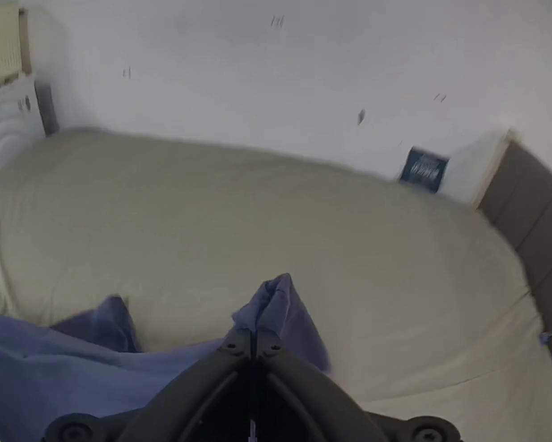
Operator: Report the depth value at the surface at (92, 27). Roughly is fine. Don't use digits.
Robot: Seven hundred three millimetres.
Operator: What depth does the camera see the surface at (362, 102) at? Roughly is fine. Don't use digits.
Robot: Seven hundred ninety-two millimetres.
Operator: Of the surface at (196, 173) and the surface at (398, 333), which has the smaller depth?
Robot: The surface at (398, 333).
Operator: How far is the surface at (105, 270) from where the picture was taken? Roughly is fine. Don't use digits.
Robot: Four hundred twenty-nine millimetres.
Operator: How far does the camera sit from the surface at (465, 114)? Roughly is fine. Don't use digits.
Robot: Seven hundred fifteen millimetres.
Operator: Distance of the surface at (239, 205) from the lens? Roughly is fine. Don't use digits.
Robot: Six hundred forty-four millimetres.
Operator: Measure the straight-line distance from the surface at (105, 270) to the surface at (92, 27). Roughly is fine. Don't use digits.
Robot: One thousand ninety-eight millimetres.
